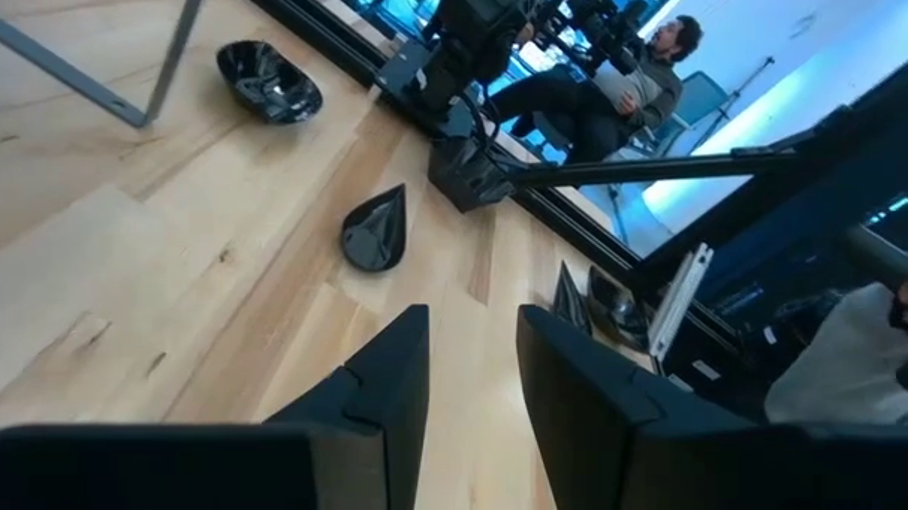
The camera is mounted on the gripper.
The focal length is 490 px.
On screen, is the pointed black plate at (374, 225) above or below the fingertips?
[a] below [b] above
[b]
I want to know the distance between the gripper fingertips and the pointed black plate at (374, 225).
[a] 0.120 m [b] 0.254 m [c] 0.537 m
[b]
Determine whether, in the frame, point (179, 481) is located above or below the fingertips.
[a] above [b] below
[b]
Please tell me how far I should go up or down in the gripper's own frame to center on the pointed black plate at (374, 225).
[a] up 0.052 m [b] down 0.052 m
[b]
